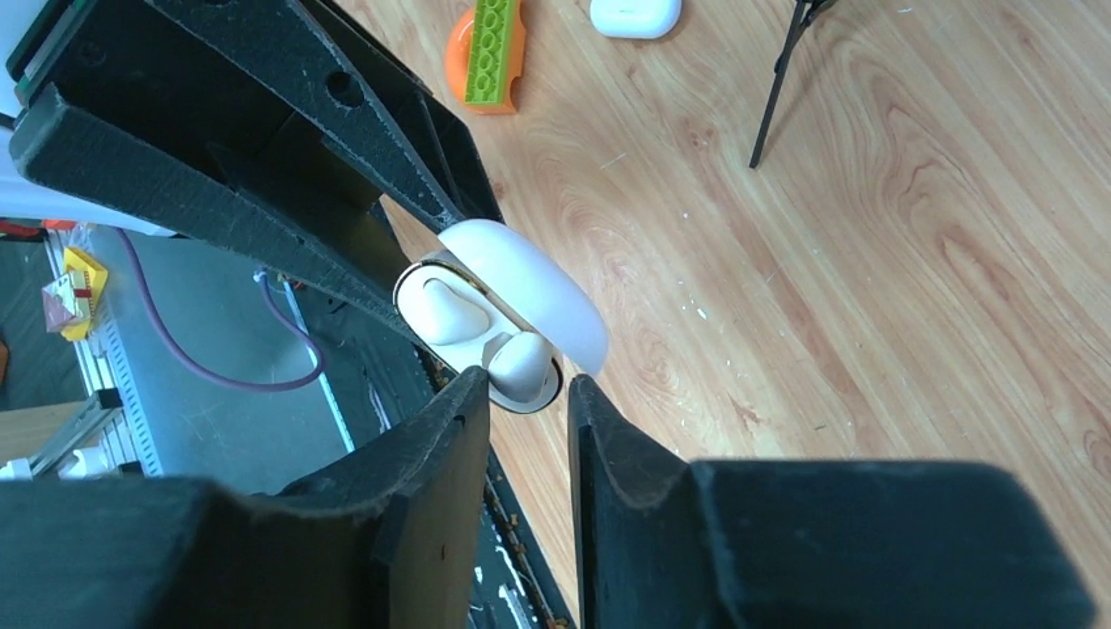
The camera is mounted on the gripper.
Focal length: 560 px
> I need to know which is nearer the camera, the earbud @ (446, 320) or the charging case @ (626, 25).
the earbud
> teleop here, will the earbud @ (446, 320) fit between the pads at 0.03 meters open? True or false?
True
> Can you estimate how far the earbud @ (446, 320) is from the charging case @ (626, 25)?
Somewhere around 339 millimeters.
